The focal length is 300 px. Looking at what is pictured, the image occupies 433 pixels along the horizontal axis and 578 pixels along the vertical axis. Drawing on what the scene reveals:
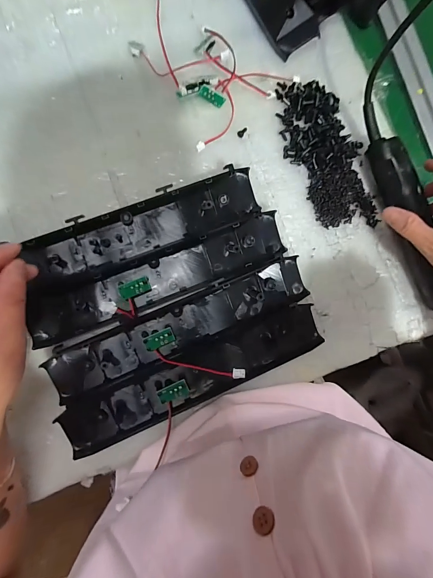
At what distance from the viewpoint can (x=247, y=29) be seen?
1.130 ft

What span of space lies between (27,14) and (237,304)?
39.9cm

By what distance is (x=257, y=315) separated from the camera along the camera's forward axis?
0.332 meters

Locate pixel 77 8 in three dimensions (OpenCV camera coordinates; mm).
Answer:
(-158, -318, 321)

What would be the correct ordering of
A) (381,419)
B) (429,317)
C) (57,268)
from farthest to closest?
(381,419), (429,317), (57,268)

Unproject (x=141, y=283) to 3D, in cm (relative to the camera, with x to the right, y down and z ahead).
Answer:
(-7.5, -0.6, 29.7)

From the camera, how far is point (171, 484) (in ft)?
0.639

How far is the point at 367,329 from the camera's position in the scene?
35.2cm

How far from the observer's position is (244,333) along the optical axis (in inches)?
13.02

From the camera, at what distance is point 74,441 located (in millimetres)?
294

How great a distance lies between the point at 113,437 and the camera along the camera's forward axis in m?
0.303

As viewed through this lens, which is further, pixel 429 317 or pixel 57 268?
pixel 429 317

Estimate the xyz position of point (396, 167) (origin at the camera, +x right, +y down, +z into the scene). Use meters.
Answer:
(0.189, -0.129, 0.324)

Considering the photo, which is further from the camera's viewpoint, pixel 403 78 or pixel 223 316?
pixel 403 78

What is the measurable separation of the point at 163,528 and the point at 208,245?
24.0 cm

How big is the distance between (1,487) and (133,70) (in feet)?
1.374

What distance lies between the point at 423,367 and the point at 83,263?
1.116 metres

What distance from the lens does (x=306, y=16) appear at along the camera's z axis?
1.078 feet

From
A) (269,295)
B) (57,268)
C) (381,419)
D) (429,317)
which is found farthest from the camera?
(381,419)

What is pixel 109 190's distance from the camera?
315 mm

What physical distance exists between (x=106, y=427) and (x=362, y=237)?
1.143 feet

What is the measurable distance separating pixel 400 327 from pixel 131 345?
304 millimetres
